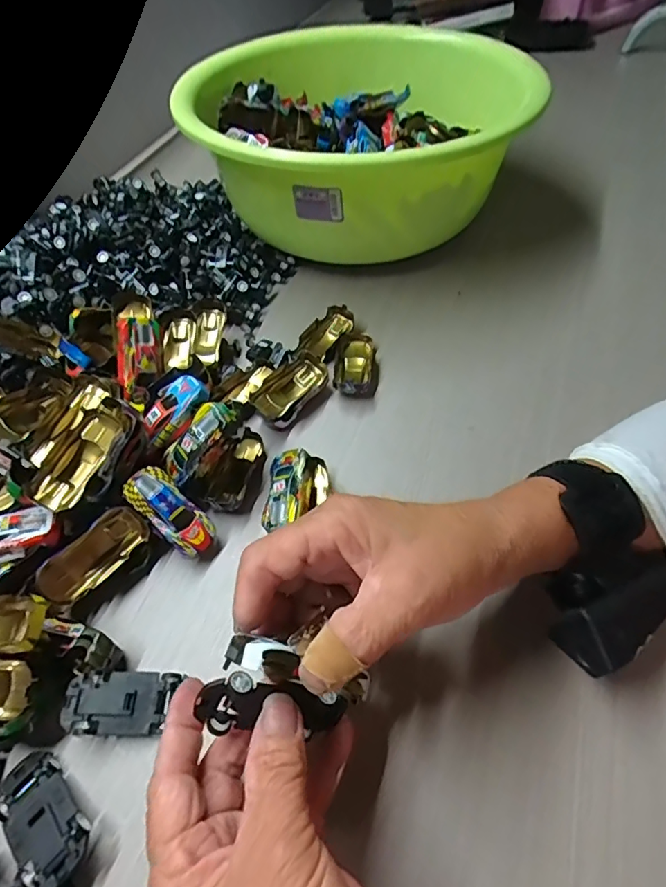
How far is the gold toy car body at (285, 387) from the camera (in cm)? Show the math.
Opposite edges: (318, 360), (263, 420)
Physical size ≈ 6.2 cm
Apparent size = √((318 - 263)² + (420 - 360)²) = 81 px
Focal length ≈ 510 px
Depth = focal length · physical size / apparent size = 510 · 6.2 / 81 = 39.0 cm
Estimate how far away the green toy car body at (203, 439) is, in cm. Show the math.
Opposite edges: (226, 404), (169, 476)
Physical size ≈ 5.8 cm
Apparent size = √((226 - 169)² + (476 - 404)²) = 92 px
Depth = focal length · physical size / apparent size = 510 · 5.8 / 92 = 32.2 cm
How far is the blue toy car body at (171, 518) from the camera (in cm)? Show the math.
Opposite edges: (134, 474), (213, 555)
Physical size ≈ 7.1 cm
Apparent size = √((213 - 134)² + (555 - 474)²) = 113 px
Depth = focal length · physical size / apparent size = 510 · 7.1 / 113 = 32.0 cm
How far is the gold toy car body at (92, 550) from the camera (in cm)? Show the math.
Opposite edges: (42, 597), (141, 517)
Physical size ≈ 7.6 cm
Apparent size = √((141 - 42)² + (597 - 517)²) = 127 px
Depth = focal length · physical size / apparent size = 510 · 7.6 / 127 = 30.5 cm
